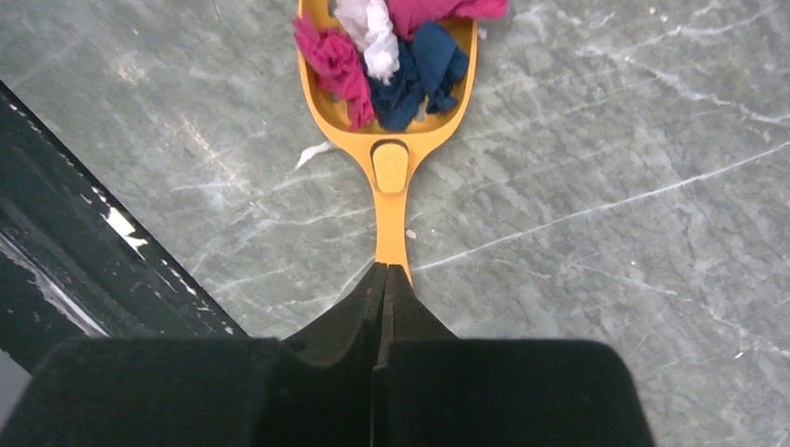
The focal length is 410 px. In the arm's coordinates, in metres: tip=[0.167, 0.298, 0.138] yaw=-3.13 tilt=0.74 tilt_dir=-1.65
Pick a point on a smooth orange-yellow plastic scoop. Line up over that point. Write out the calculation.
Smooth orange-yellow plastic scoop: at (390, 219)
Where the gripper would land: (381, 228)
Offset right in the picture ≈ 0.006 m
Offset up in the picture ≈ 0.006 m
Picture right, in the arm's axes = (cos(yaw), sin(yaw)) = (cos(-3.13), sin(-3.13)) = (-1.000, -0.012)
Picture up, in the arm's axes = (-sin(yaw), cos(yaw)) = (0.012, -1.000)
Move = offset right * picture right + offset up * picture up = 0.006 * (-1.000, -0.012) + 0.006 * (0.012, -1.000) = (-0.006, -0.006) m
Target = tip + move = (0.167, 0.298) + (-0.006, -0.006) = (0.161, 0.292) m
Distance to move = sqrt((-0.006)^2 + (-0.006)^2) = 0.008 m
Already lined up (within 0.02 m)? 0.008 < 0.02, so yes
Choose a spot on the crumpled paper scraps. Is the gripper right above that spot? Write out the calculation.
Crumpled paper scraps: at (424, 65)
Where the gripper would land: (381, 228)
Offset right in the picture ≈ 0.026 m
Offset up in the picture ≈ 0.097 m
Picture right, in the arm's axes = (cos(yaw), sin(yaw)) = (cos(-3.13), sin(-3.13)) = (-1.000, -0.012)
Picture up, in the arm's axes = (-sin(yaw), cos(yaw)) = (0.012, -1.000)
Move = offset right * picture right + offset up * picture up = 0.026 * (-1.000, -0.012) + 0.097 * (0.012, -1.000) = (-0.025, -0.097) m
Target = tip + move = (0.167, 0.298) + (-0.025, -0.097) = (0.142, 0.201) m
Distance to move = sqrt((-0.025)^2 + (-0.097)^2) = 0.100 m
Lined up (within 0.02 m)? 0.100 >= 0.02, so no
